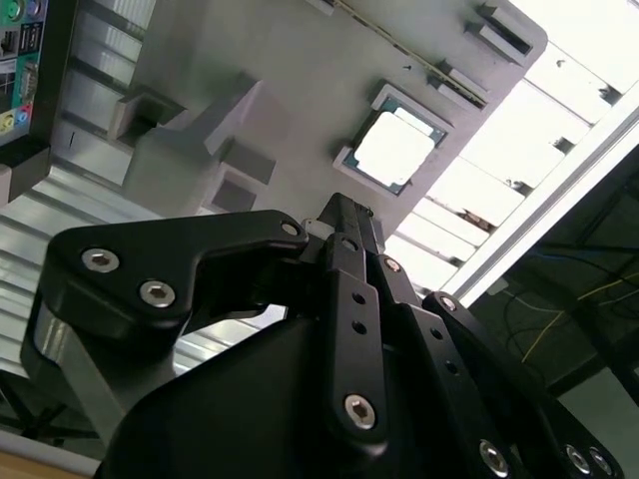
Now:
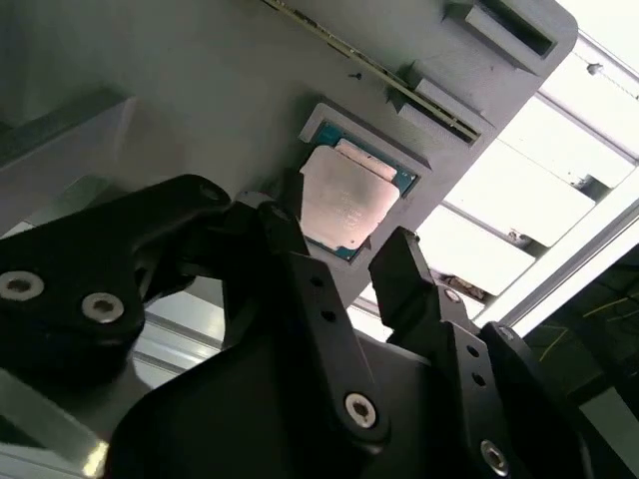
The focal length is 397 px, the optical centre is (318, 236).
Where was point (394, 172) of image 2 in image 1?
[431, 130]
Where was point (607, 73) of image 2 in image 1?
[569, 66]
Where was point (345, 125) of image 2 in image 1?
[401, 98]
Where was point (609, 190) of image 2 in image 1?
[574, 145]
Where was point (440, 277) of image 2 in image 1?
[456, 214]
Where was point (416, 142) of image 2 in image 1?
[446, 110]
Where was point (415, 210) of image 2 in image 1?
[443, 157]
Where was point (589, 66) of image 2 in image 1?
[557, 61]
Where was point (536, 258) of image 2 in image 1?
[525, 197]
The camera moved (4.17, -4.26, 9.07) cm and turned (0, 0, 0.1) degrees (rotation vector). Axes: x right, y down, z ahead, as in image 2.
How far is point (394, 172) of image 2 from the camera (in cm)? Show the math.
Same point in image 1: (431, 130)
Lens distortion: small
With the camera's turn undone = (431, 130) rotated by (0, 0, -0.1) degrees = (431, 130)
Shift in y = 130 - 172 = -42 px
Pixels from centre = 130 - 236 = -106 px
Depth = (focal length * move down - pixels from centre * move ahead) / shift = (397 * (-4.26) - (-106) * 9.07) / (-42) = (-1691.22 - (-961.42)) / (-42) = -729.8 / (-42) = 17.4 cm
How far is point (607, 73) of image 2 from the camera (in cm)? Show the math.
Same point in image 1: (569, 66)
Lens distortion: small
With the camera's turn undone = (569, 66) rotated by (0, 0, -0.1) degrees = (569, 66)
Shift in x = 569 - 607 = -38 px
Pixels from centre = 569 - 318 = 251 px
Depth = (focal length * move right - pixels from centre * move ahead) / shift = (397 * 4.17 - 251 * 9.07) / (-38) = (1655.49 - 2276.57) / (-38) = -621.08 / (-38) = 16.3 cm
